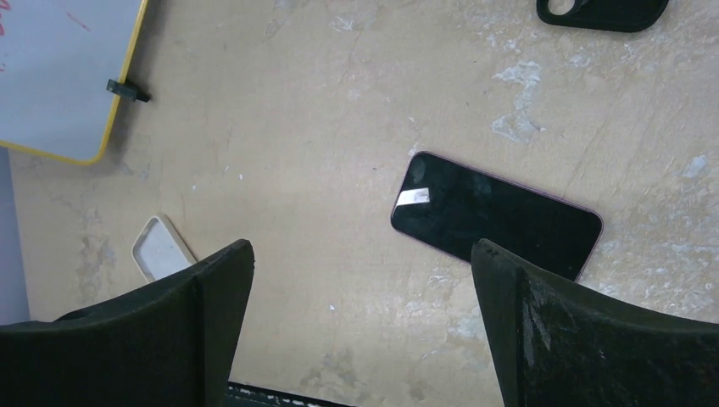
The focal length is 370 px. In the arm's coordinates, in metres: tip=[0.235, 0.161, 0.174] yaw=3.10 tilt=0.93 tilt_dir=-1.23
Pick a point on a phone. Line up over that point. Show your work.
Phone: pixel (460, 207)
Spot straight below the gripper: (453, 218)
Gap right in the picture: about 0.006 m
Gap up in the picture: about 0.009 m
Picture right, in the arm's axes = (cos(yaw), sin(yaw)) = (cos(3.10), sin(3.10)) = (-0.999, 0.042)
Picture up, in the arm's axes = (-sin(yaw), cos(yaw)) = (-0.042, -0.999)
Move = gap right * picture right + gap up * picture up = 0.006 * (-0.999, 0.042) + 0.009 * (-0.042, -0.999) = (-0.006, -0.009) m
Target = tip + move = (0.235, 0.161) + (-0.006, -0.009) = (0.229, 0.152) m
Distance to move = sqrt((-0.006)^2 + (-0.009)^2) = 0.011 m
Lined up before the move (within 0.02 m)? 0.011 < 0.02, so yes
